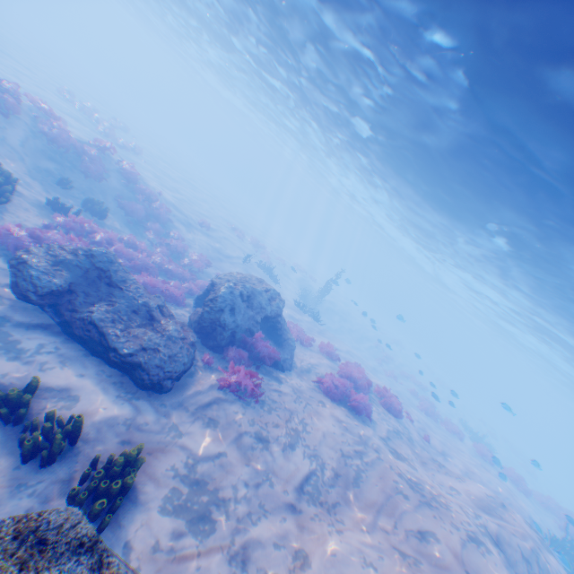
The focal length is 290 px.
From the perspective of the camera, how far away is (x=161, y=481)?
5.48 meters

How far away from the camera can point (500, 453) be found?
3522 centimetres

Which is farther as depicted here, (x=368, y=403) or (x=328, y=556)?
(x=368, y=403)

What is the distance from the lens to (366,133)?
19.2 meters

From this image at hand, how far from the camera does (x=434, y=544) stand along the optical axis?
20.7 ft

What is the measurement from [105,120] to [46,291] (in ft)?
93.9

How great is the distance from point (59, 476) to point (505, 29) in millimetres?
13594

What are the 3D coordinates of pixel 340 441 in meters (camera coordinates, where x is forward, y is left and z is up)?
(8.98, -1.67, -4.84)

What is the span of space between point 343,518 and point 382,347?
3364 cm

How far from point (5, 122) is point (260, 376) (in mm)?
15292

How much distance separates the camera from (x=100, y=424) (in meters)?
5.74

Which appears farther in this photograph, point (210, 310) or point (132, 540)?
point (210, 310)

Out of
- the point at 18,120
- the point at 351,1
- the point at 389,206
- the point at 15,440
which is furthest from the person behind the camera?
the point at 389,206

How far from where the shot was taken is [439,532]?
6.65 meters

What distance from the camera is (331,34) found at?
42.1 feet

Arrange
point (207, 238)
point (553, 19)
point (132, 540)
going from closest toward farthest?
point (132, 540), point (553, 19), point (207, 238)

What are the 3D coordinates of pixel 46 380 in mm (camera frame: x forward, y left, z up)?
(5953, 4995, -1944)

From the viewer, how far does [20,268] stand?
22.3 feet

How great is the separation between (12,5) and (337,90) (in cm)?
7279

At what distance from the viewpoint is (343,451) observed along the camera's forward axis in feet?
28.2

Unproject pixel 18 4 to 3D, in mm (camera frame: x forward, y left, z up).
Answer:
(59156, 55367, 58140)

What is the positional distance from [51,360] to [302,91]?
2296cm

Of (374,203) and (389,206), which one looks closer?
(389,206)
